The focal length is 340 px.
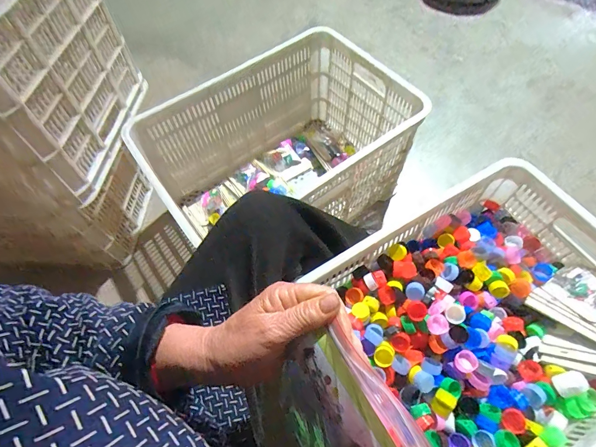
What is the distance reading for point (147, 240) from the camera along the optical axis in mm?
949

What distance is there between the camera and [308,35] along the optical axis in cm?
86.9

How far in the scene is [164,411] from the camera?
19.7cm

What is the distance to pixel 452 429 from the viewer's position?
540 mm

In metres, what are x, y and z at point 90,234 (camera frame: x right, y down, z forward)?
(-0.477, 0.025, 0.778)

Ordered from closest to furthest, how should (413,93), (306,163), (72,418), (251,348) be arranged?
(72,418)
(251,348)
(413,93)
(306,163)

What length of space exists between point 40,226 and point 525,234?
1.028 m

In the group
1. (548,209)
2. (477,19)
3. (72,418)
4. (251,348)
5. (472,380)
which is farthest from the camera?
(477,19)

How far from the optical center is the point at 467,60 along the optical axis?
1.182 m

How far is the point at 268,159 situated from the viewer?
1.045 m

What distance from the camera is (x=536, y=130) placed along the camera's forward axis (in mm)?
1071

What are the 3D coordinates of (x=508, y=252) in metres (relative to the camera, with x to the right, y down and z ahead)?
(0.418, 0.059, 0.672)

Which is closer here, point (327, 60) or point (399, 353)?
point (399, 353)

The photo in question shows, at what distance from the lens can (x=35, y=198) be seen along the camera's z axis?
649mm

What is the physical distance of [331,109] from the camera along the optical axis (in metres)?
1.054

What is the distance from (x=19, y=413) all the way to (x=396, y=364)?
54.7 cm

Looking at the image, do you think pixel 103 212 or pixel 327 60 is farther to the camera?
pixel 327 60

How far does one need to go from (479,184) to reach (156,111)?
27.74 inches

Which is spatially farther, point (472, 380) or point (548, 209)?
point (548, 209)

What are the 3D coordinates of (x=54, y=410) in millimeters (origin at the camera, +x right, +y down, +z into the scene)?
(-107, 82, 149)

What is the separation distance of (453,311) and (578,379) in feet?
0.642

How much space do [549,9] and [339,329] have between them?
1.732 m

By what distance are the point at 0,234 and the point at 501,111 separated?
142.0 centimetres
